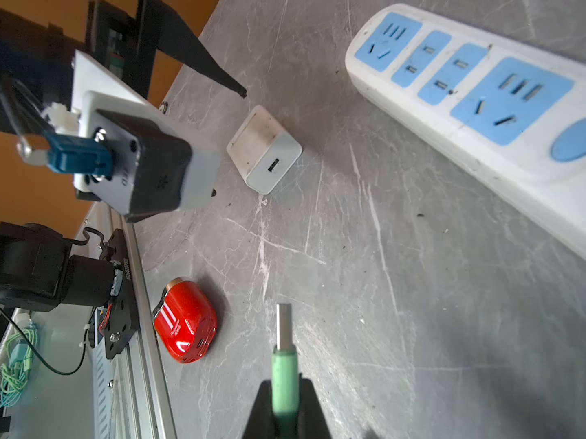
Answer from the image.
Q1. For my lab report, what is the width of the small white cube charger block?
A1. 6.1 cm

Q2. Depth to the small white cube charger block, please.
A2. 22.9 cm

